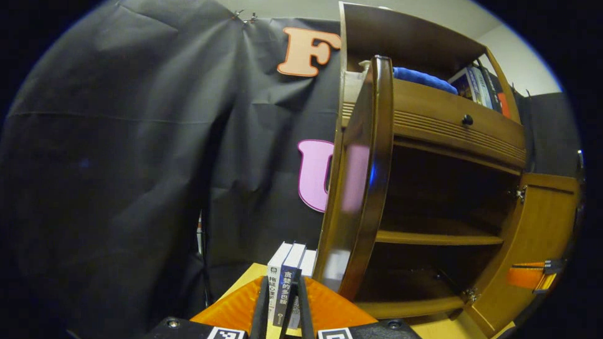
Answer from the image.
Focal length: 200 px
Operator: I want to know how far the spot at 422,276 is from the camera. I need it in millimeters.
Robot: 604 millimeters
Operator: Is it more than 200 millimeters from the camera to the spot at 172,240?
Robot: yes
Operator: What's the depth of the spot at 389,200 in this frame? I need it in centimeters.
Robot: 66.8 centimeters
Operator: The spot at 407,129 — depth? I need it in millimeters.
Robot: 336 millimeters
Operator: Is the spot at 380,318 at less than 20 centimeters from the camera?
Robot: no
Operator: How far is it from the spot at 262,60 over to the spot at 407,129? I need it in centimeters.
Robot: 69.9 centimeters
